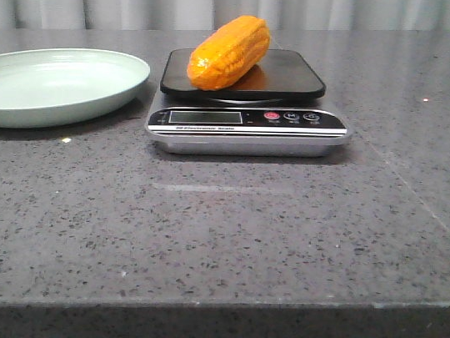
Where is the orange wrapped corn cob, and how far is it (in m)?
(229, 50), 0.310 m
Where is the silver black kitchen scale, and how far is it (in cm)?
(242, 96), 32.3 cm
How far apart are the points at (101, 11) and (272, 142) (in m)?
0.624
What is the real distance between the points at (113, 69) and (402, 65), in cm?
59.4
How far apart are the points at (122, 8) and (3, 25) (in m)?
0.228
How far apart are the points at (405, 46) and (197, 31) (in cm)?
39.2
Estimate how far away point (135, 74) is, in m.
0.442
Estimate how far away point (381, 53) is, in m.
0.836
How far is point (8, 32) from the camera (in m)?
0.784
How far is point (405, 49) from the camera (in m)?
0.772
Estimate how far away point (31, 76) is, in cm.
46.7
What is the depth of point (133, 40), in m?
0.771
